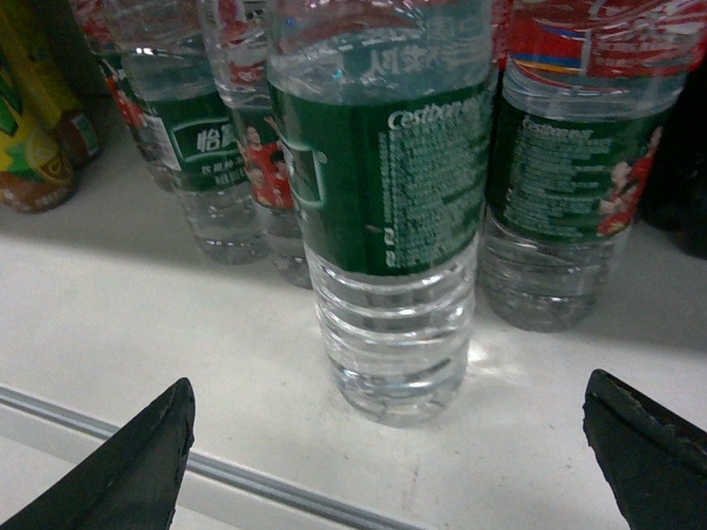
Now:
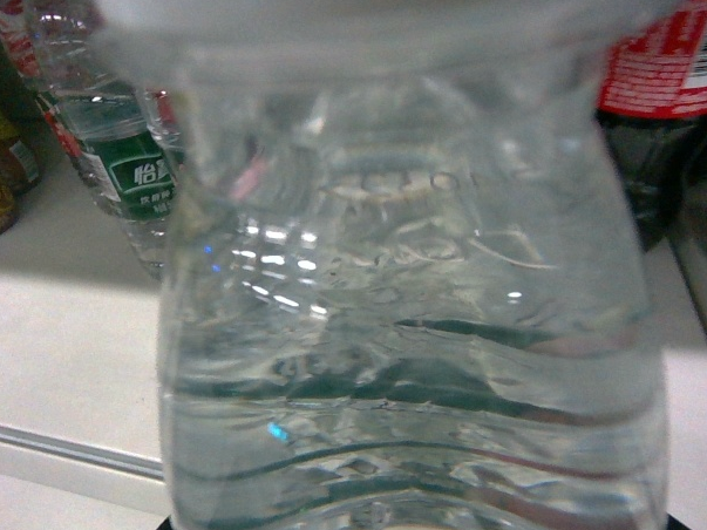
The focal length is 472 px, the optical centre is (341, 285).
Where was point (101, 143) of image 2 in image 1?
[165, 105]
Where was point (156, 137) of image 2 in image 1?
[225, 98]
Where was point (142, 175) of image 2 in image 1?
[205, 141]
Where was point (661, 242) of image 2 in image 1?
out of view
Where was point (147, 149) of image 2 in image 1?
[213, 112]
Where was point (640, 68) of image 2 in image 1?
out of view
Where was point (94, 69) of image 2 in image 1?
[164, 23]
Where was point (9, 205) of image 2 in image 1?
[69, 177]
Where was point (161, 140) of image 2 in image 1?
[230, 100]
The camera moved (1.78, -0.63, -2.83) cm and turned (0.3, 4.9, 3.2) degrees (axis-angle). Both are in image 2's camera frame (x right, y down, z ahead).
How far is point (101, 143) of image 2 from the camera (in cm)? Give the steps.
In image 1: (165, 105)
Lens distortion: small
With the camera's turn undone = (165, 105) rotated by (-0.3, -4.9, -3.2) degrees = (108, 113)
Disparity in y = 113 - 143 = -30 px
Pixels from centre = 113 - 285 = -172 px
Depth = (focal length * move down - pixels from centre * move ahead) / disparity = (472 * (-0.63) - (-172) * (-2.83)) / (-30) = (-297.36 - 486.76) / (-30) = -784.12 / (-30) = 26.1 cm
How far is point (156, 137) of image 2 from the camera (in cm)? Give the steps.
In image 1: (225, 98)
Lens distortion: small
With the camera's turn undone = (225, 98) rotated by (-0.3, -4.9, -3.2) degrees = (171, 104)
Disparity in y = 104 - 137 = -33 px
Pixels from centre = 104 - 285 = -181 px
Depth = (focal length * move down - pixels from centre * move ahead) / disparity = (472 * (-0.63) - (-181) * (-2.83)) / (-33) = (-297.36 - 512.23) / (-33) = -809.59 / (-33) = 24.5 cm
